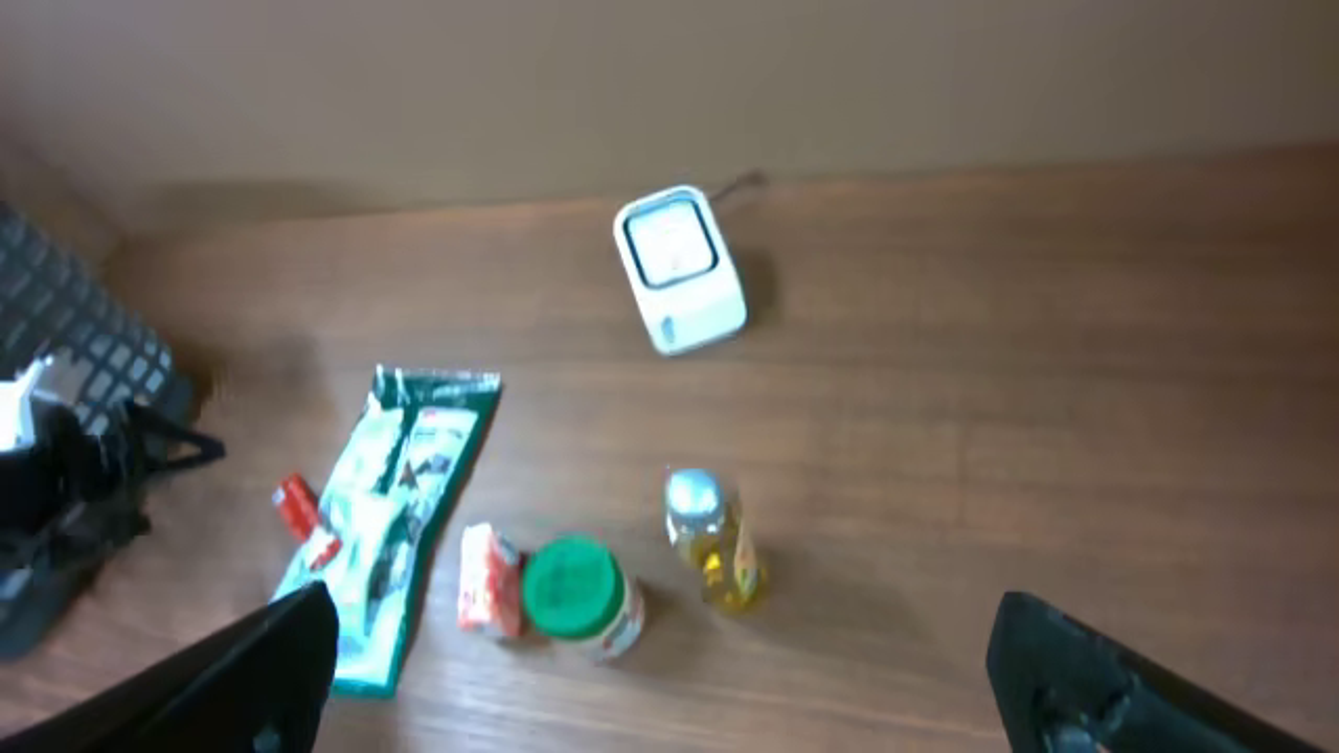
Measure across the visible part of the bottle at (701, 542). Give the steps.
Actual size ~ 4.3 cm
Opposite edges: (677, 550), (745, 529)
Apparent size = sqrt((745 - 677)**2 + (550 - 529)**2) = 71 px
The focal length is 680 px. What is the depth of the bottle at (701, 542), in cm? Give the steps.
Depth = focal length * actual size / apparent size = 680 * 4.3 / 71 = 41.2 cm
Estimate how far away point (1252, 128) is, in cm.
60.0
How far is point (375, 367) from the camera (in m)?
0.714
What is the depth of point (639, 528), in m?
0.544
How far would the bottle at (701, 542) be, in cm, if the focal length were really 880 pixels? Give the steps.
Depth = focal length * actual size / apparent size = 880 * 4.3 / 71 = 53.3 cm
